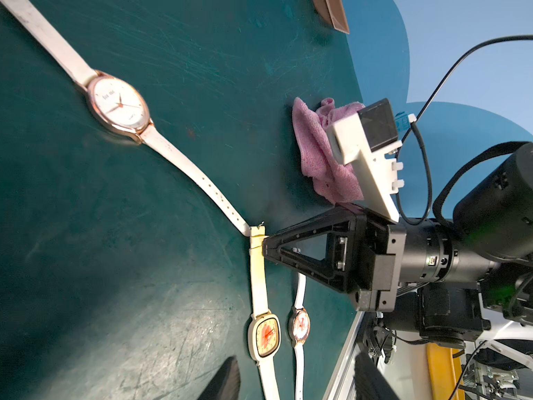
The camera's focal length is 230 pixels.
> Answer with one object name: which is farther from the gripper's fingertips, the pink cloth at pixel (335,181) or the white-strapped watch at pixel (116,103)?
The pink cloth
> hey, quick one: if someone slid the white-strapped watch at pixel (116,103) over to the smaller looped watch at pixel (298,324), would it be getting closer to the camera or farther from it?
Farther
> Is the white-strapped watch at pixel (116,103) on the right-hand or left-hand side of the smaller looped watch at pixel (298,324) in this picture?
Left
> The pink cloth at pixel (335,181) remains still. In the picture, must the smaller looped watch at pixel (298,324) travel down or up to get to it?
Up
